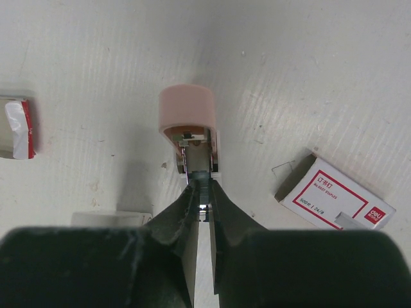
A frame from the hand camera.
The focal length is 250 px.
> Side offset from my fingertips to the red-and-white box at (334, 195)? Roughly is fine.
83 mm to the right
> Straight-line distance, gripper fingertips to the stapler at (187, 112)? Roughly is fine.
68 mm
